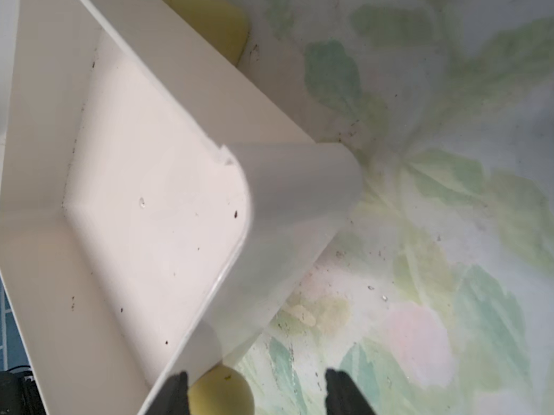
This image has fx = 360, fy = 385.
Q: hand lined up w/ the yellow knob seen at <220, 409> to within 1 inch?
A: No
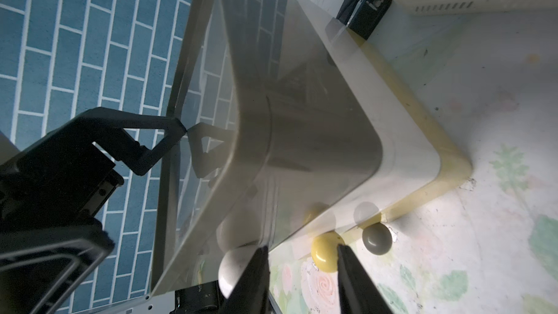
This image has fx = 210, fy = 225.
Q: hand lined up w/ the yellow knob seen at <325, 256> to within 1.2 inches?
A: No
